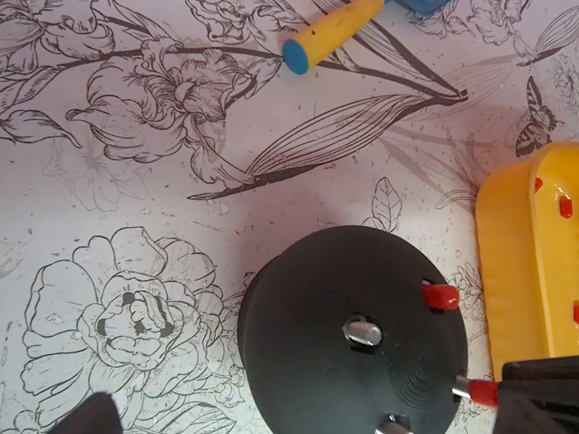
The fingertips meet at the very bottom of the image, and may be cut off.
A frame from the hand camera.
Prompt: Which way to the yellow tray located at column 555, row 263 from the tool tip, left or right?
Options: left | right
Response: right

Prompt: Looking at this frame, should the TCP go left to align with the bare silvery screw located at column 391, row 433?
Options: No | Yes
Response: No

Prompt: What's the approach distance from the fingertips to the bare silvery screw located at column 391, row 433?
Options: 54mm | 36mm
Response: 36mm

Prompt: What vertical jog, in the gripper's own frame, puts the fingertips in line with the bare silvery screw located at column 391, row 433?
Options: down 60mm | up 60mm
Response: down 60mm

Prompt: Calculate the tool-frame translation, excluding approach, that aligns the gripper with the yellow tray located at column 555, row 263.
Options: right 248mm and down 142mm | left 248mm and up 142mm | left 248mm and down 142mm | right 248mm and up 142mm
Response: right 248mm and down 142mm

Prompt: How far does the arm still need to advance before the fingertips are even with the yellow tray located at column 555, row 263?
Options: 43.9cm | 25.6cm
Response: 25.6cm

